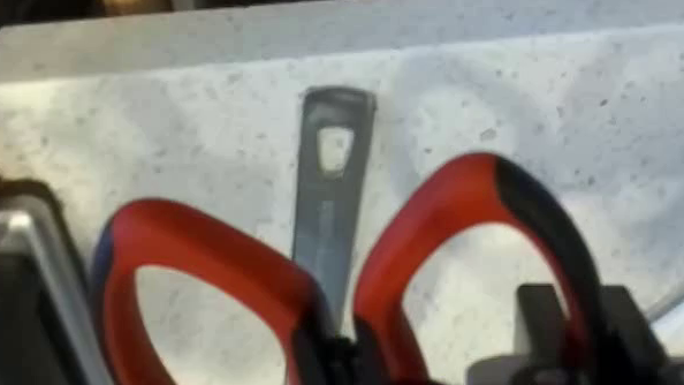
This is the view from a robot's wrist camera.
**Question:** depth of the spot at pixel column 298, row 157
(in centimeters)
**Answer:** About 25.6cm from the camera.

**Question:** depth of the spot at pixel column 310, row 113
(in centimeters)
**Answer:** About 24.6cm from the camera.

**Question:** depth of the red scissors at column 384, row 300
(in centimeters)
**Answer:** About 15.9cm from the camera.

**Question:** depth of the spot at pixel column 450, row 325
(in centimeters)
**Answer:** About 30.4cm from the camera.

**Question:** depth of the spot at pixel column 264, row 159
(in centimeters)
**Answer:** About 25.6cm from the camera.

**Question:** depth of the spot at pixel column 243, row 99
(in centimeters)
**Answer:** About 24.5cm from the camera.

